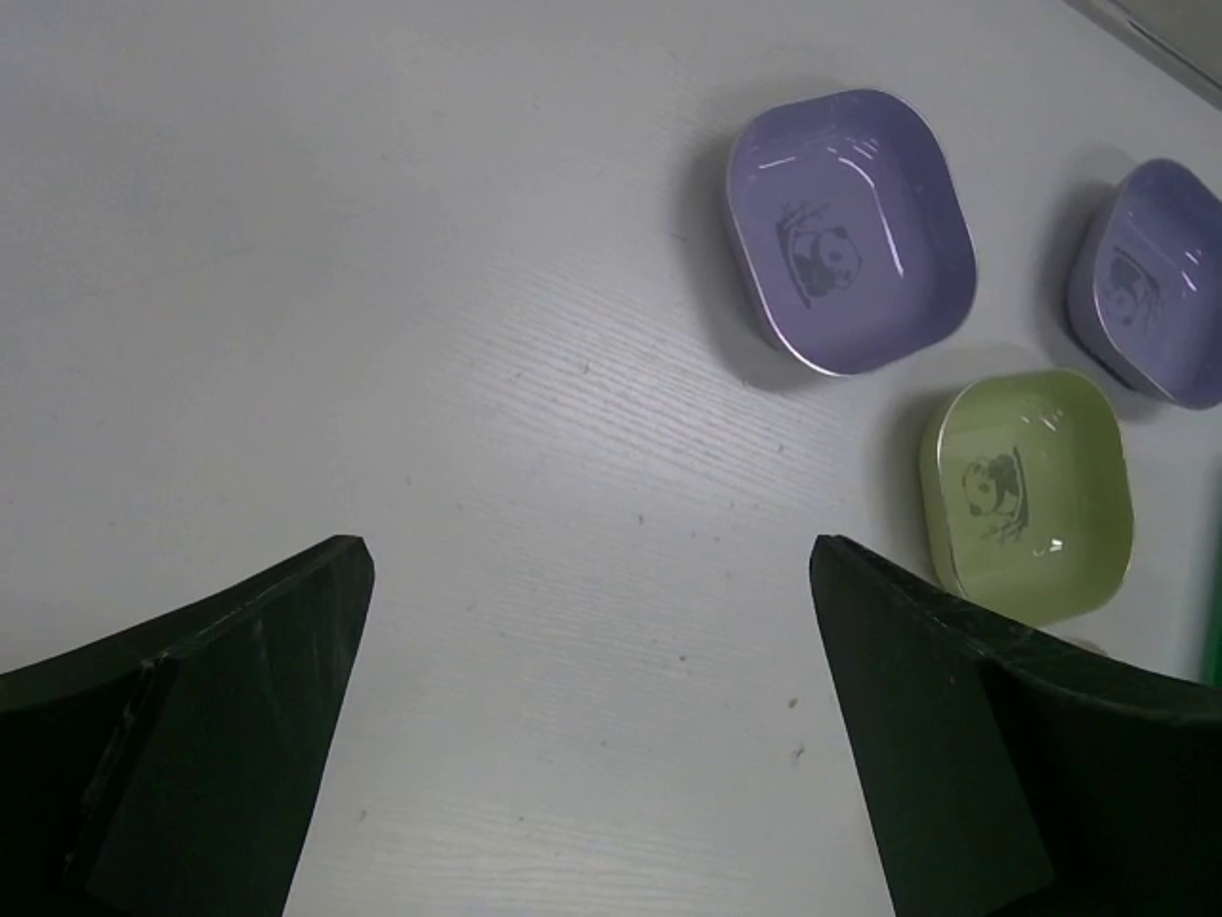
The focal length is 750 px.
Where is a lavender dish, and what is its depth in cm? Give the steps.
Pixel: (850, 237)
Opposite edges: (805, 102), (891, 360)
Apparent size = sqrt((891 - 805)**2 + (360 - 102)**2) = 272 px
True size ~ 14.2 cm
Distance from the camera = focal length * true size / apparent size = 750 * 14.2 / 272 = 39.2 cm
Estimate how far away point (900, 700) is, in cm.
10.7
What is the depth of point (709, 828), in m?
0.378
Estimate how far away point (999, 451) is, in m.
0.452
